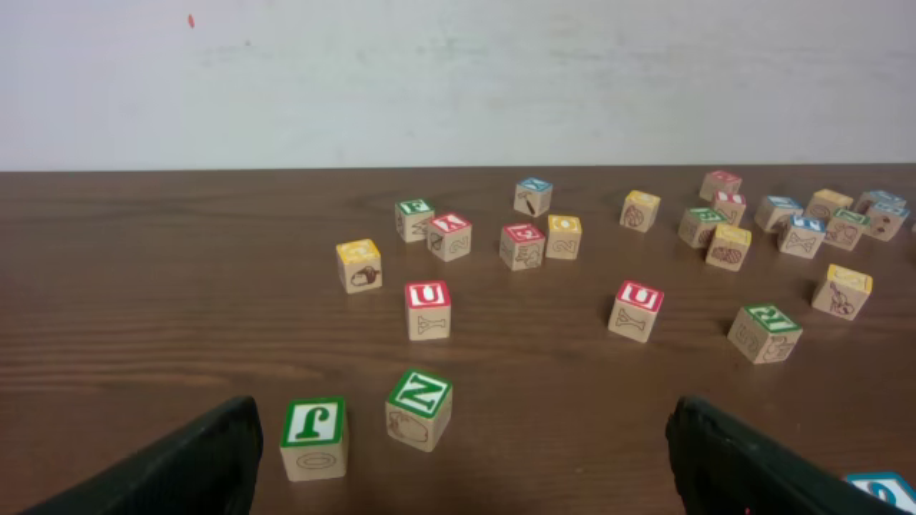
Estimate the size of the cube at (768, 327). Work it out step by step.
Real size ~ 3.9 cm
Endpoints: (746, 355), (781, 312)
Size in the image = sqrt((781 - 746)**2 + (355 - 312)**2) = 55 px
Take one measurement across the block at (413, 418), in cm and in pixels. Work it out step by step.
Real size ~ 4.1 cm
Endpoints: (402, 442), (435, 377)
Size in the image = sqrt((435 - 402)**2 + (442 - 377)**2) = 73 px
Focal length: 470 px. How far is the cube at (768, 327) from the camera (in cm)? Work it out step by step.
Distance = focal length * real size / size in the image = 470 * 3.9 / 55 = 33.3 cm
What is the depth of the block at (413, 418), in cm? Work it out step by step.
Distance = focal length * real size / size in the image = 470 * 4.1 / 73 = 26.4 cm
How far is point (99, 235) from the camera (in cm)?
44.0
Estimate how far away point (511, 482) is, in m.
0.252
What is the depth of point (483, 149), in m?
0.609
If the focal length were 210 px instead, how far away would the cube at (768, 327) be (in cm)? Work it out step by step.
Distance = focal length * real size / size in the image = 210 * 3.9 / 55 = 14.9 cm
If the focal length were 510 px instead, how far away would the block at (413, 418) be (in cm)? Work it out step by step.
Distance = focal length * real size / size in the image = 510 * 4.1 / 73 = 28.6 cm
